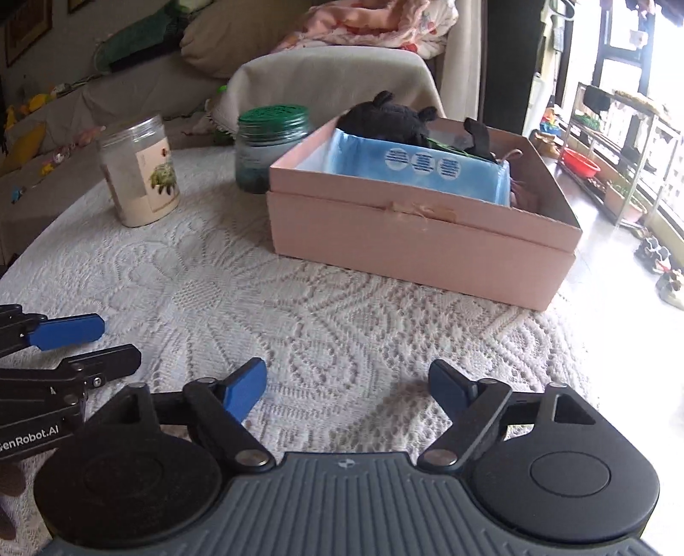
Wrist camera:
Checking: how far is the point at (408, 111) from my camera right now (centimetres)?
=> 26.1
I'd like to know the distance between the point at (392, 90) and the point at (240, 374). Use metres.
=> 0.353
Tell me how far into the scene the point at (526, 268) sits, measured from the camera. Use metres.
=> 0.171
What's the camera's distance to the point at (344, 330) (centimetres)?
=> 18.1
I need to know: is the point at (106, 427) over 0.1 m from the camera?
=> no
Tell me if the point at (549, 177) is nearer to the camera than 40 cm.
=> yes
